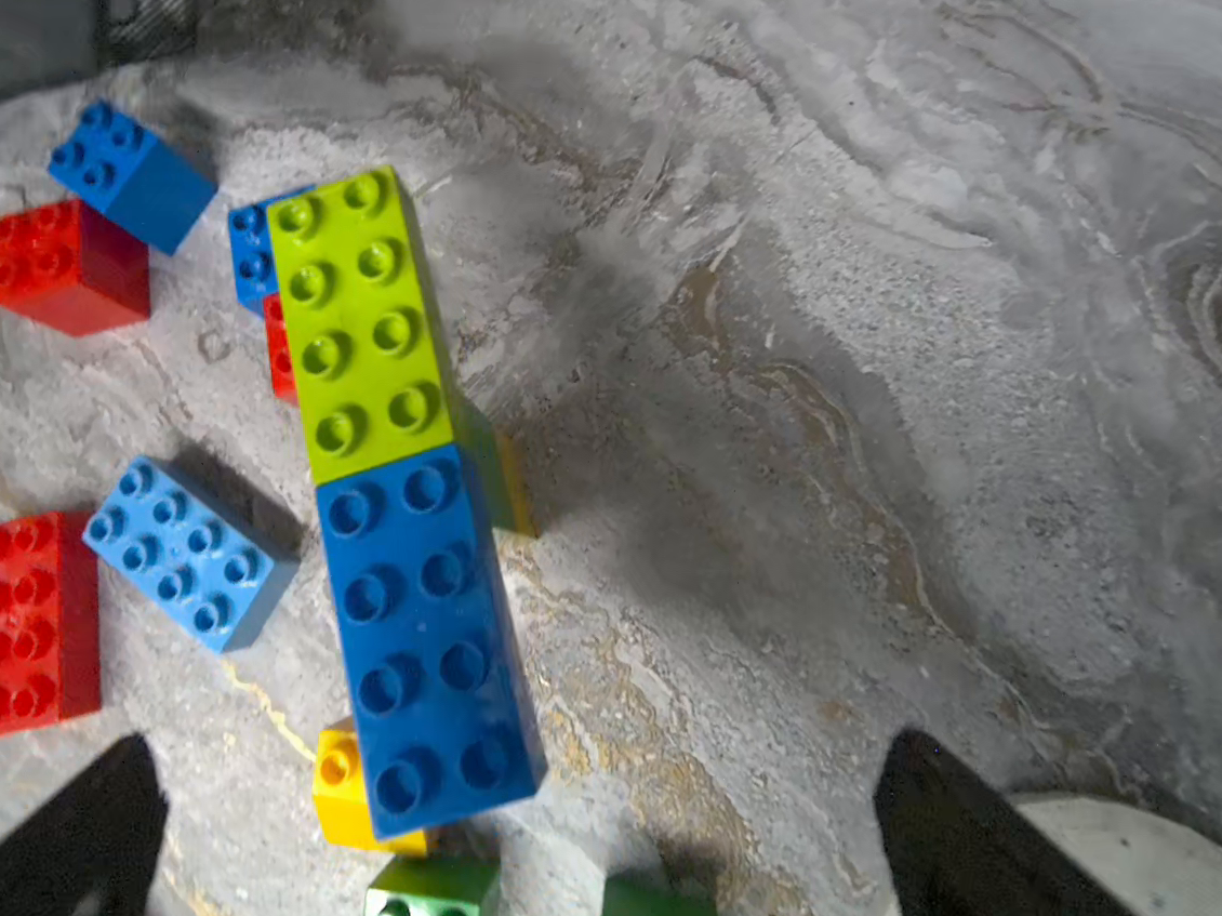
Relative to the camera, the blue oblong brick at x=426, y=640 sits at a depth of 14.3 cm.
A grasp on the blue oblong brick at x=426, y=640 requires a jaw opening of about 3.4 cm.
